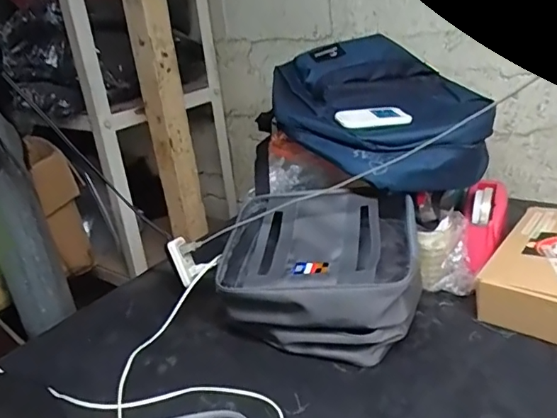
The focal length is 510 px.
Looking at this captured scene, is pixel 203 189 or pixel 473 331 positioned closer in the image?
pixel 473 331

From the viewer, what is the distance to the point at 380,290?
24.76 inches

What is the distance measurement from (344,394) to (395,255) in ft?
0.694

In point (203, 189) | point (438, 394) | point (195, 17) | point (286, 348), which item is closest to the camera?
point (438, 394)

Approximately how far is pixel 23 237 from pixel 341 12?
0.880 metres

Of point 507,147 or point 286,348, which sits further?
point 507,147

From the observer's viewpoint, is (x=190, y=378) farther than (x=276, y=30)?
No

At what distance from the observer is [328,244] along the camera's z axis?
735 millimetres

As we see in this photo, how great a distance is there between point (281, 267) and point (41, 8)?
0.898 metres

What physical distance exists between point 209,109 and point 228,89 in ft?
0.282

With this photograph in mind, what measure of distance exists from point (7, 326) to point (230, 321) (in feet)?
2.409

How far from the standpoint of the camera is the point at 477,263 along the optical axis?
0.792 meters

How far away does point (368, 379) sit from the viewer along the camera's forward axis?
661 mm

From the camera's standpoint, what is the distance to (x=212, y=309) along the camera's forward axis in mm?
809

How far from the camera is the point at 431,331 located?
73.8 cm

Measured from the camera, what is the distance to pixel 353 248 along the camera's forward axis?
720mm

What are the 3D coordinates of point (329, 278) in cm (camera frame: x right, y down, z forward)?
(6.7, 9.1, 66.6)

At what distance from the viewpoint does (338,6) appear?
121.8 cm

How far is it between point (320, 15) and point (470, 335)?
86.3 cm

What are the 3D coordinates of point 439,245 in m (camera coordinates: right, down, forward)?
(0.252, 0.057, 0.789)

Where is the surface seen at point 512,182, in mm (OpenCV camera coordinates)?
(522, -59, 1125)

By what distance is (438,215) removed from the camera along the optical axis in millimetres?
819

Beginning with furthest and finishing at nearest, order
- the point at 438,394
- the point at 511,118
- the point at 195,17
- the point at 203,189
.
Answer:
the point at 203,189 → the point at 195,17 → the point at 511,118 → the point at 438,394
